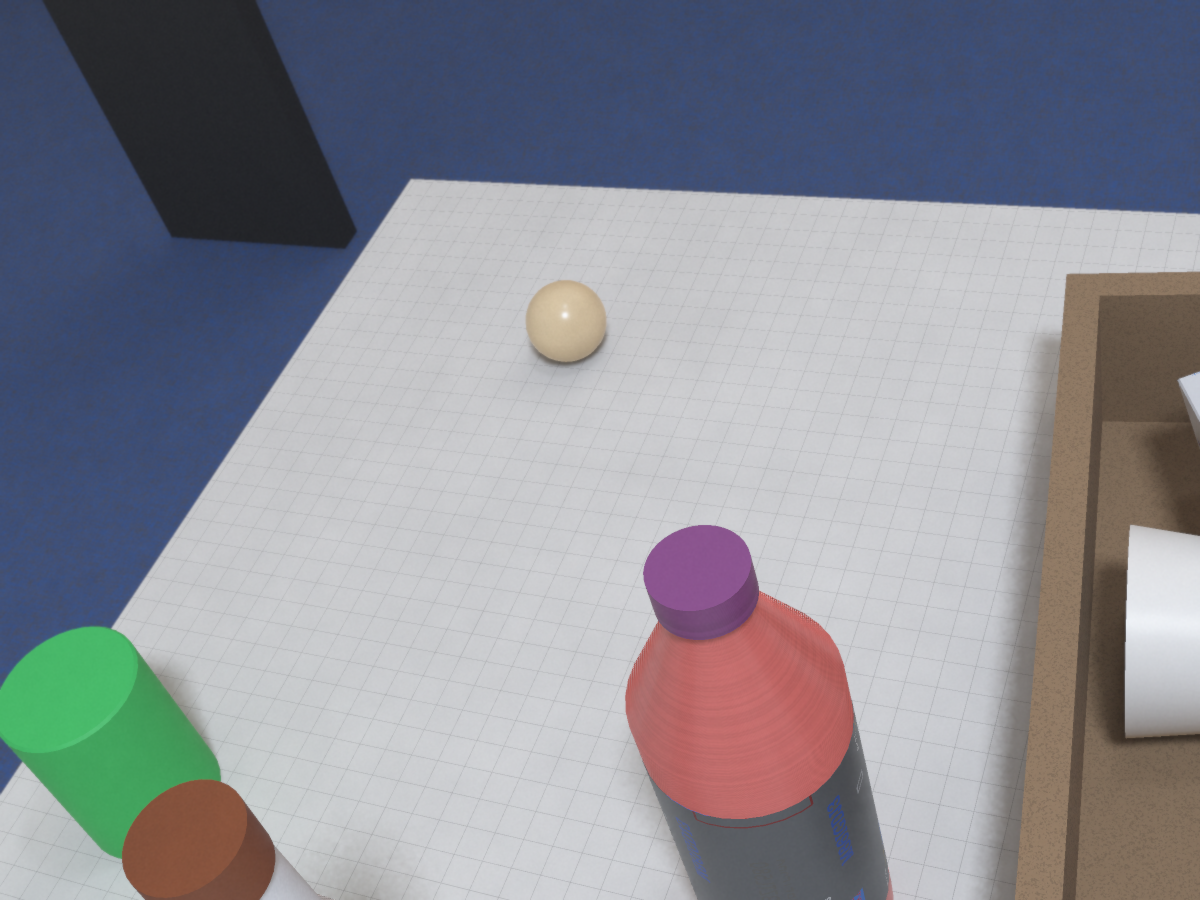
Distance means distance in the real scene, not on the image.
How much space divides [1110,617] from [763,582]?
139 millimetres

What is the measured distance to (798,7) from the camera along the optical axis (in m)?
2.250

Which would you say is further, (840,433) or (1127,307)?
(840,433)

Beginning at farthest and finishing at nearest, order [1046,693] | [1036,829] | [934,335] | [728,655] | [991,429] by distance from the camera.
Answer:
[934,335] → [991,429] → [1046,693] → [1036,829] → [728,655]

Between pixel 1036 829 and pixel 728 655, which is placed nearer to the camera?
pixel 728 655

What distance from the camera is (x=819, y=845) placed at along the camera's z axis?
48.6cm

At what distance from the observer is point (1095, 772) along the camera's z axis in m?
0.572

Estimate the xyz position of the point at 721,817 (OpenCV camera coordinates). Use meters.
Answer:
(0.036, 0.107, 0.469)

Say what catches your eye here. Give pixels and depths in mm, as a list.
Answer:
- cylinder [99,730]: 594 mm
- ball [566,320]: 765 mm

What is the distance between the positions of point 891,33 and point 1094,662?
5.541 ft

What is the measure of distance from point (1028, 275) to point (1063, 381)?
0.543 ft

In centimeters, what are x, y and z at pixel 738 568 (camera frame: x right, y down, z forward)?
(3.7, 3.2, 43.3)

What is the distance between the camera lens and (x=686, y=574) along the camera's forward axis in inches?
17.16

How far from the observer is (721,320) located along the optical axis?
2.587ft

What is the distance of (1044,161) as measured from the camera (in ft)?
6.223

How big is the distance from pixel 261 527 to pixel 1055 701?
15.74 inches

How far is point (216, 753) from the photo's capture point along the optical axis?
26.65 inches

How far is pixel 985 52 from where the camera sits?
2.073 meters
